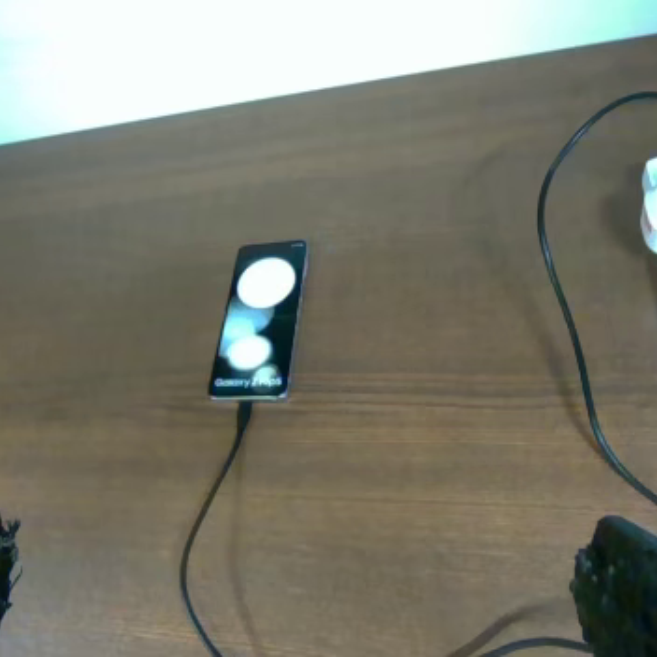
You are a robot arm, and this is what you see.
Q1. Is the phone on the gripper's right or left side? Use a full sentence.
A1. Relative to the end effector, the phone falls on the left.

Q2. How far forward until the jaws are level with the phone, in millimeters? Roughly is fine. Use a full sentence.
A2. The gripper's remaining advance to be level with the phone is 397 mm.

